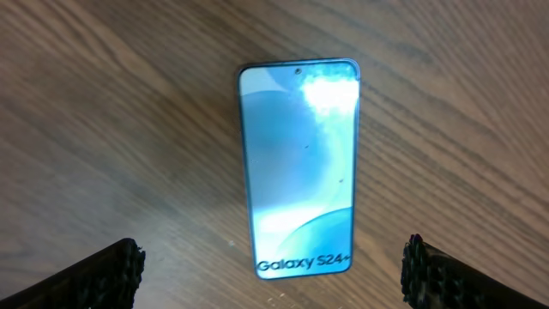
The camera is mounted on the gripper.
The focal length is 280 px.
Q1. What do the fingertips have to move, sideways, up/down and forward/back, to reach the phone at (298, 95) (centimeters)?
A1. 1.5 cm right, then 2.9 cm up, then 10.2 cm forward

